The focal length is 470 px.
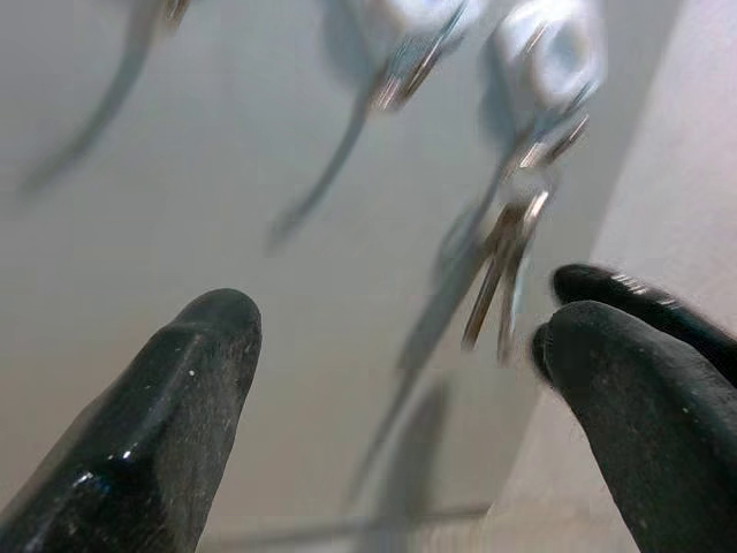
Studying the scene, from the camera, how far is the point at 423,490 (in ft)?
0.727

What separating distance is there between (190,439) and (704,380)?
73mm

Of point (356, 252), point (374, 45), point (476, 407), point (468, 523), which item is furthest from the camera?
point (468, 523)

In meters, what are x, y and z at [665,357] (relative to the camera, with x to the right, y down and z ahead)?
(0.044, 0.012, 0.071)

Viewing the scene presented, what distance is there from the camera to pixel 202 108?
0.425 feet

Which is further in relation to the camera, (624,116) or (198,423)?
(624,116)

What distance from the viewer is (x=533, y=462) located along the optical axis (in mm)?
256

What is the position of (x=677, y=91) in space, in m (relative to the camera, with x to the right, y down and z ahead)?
(0.145, -0.088, 0.222)

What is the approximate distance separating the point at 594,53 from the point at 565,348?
0.136 metres

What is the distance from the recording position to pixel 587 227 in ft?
0.709

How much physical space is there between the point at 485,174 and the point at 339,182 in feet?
0.195

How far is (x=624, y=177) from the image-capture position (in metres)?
0.221

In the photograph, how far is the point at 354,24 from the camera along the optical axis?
14.0 cm

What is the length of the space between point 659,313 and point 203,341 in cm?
14.4

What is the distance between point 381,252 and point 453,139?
0.048 m

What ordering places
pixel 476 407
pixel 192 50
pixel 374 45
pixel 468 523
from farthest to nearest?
pixel 468 523, pixel 476 407, pixel 374 45, pixel 192 50

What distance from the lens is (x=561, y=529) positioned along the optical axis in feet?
0.972

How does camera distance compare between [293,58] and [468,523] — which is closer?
[293,58]

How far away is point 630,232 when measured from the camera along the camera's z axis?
237 millimetres

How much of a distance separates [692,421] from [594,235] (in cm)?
17.6

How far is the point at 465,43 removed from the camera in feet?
0.514

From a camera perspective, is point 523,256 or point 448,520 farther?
point 448,520

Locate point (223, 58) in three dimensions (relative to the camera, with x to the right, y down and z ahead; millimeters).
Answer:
(-41, -60, 128)
